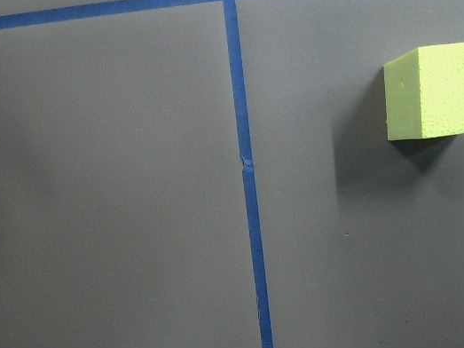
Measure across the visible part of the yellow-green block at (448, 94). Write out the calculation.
Physical size ≈ 5.9 cm
Edges: (443, 44), (452, 134)
Apparent size = √((452 - 443)² + (134 - 44)²) = 90 px
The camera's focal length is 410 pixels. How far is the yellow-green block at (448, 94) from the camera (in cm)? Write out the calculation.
Distance from the camera = focal length · physical size / apparent size = 410 · 5.9 / 90 = 26.9 cm
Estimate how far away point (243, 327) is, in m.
0.359
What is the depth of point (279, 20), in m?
0.322
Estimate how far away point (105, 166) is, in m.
0.339
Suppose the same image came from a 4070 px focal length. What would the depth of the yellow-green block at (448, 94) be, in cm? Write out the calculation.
Distance from the camera = focal length · physical size / apparent size = 4070 · 5.9 / 90 = 266.8 cm
